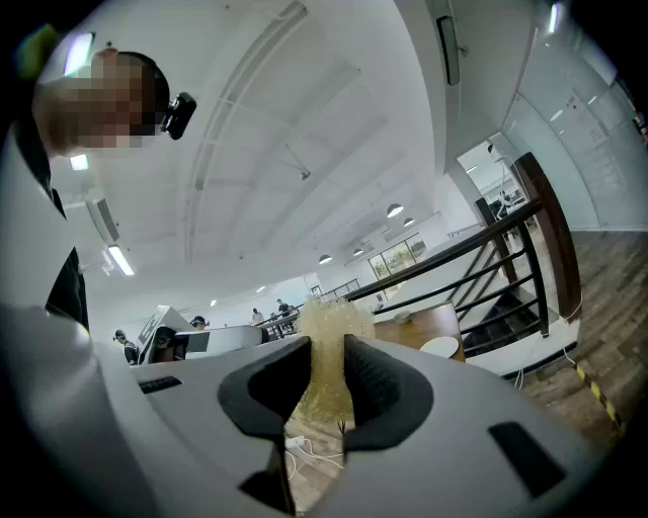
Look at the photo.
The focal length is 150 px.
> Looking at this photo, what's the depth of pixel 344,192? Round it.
14 ft
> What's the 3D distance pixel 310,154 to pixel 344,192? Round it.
6 ft
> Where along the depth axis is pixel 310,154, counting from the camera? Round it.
9 ft
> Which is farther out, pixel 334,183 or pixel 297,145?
Pixel 334,183
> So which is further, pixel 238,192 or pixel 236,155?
Pixel 238,192
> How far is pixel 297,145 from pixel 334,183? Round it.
5 ft
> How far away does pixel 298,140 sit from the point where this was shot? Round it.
8 ft
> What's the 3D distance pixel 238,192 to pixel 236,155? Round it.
3 ft
